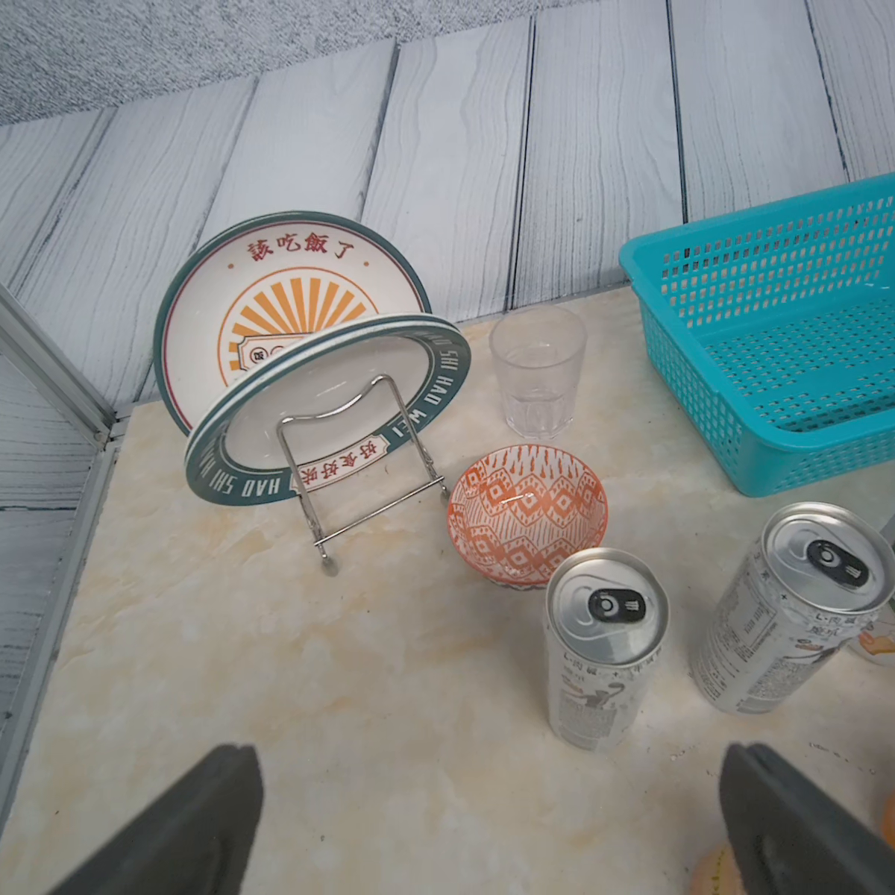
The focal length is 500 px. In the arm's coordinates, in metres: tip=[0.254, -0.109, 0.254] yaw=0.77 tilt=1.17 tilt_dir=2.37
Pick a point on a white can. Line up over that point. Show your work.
White can: at (601, 644)
Where the gripper would land: (513, 868)
Error right in the image ≈ 0.045 m
Error up in the image ≈ 0.062 m
Image right, in the arm's axes = (cos(yaw), sin(yaw)) = (cos(0.77), sin(0.77)) = (0.718, 0.696)
Image up, in the arm's axes = (-sin(yaw), cos(yaw)) = (-0.696, 0.718)
Move = error right · image right + error up · image up = 0.045 · (0.718, 0.696) + 0.062 · (-0.696, 0.718) = (-0.011, 0.076) m
Target = tip + move = (0.254, -0.109) + (-0.011, 0.076) = (0.243, -0.033) m
Length of the move = √((-0.011)² + 0.076²) = 0.077 m
Lined up already (within 0.02 m)? 0.077 ≥ 0.02, so no
